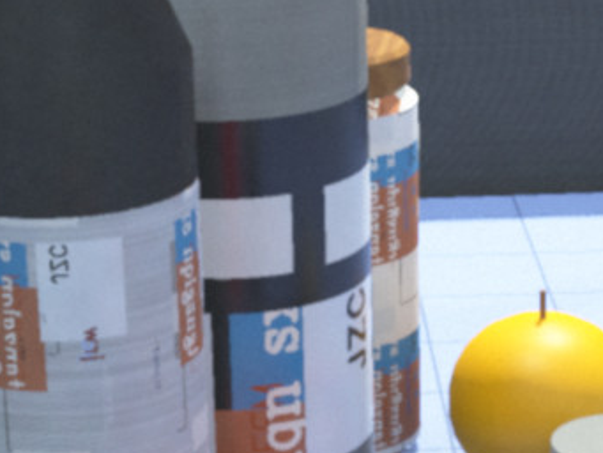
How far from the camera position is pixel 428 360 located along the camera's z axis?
0.959 meters

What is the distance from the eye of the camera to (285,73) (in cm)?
71.7

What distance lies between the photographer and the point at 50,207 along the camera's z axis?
2.107 feet

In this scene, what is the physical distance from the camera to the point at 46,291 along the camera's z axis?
64.9 centimetres

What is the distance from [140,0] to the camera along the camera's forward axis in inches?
25.48

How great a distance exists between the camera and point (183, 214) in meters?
0.665

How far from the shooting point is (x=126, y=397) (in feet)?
2.175

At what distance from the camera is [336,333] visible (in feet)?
2.467

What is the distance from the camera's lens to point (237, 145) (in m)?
0.719
